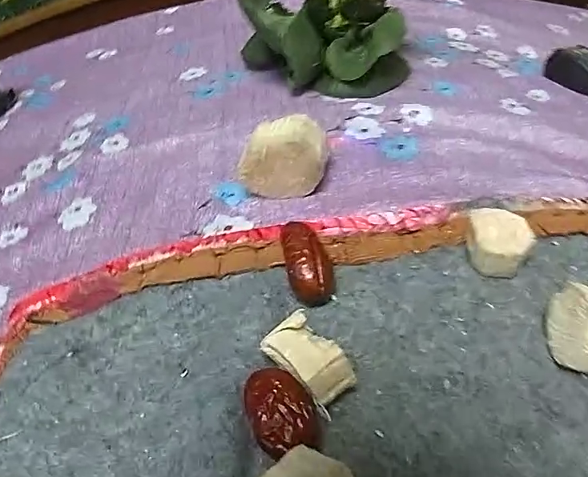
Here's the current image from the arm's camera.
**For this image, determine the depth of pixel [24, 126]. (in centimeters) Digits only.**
37.4

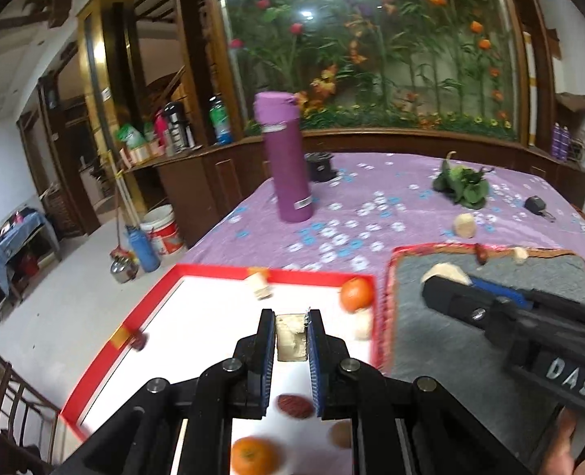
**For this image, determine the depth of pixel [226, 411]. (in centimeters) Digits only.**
6.0

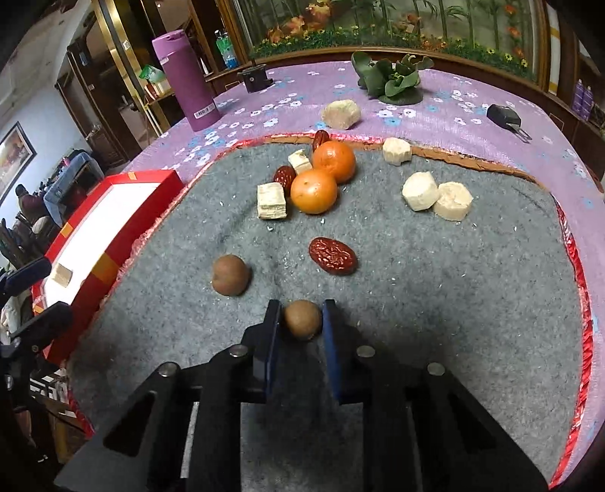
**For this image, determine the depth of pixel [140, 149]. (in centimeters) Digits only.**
291.5

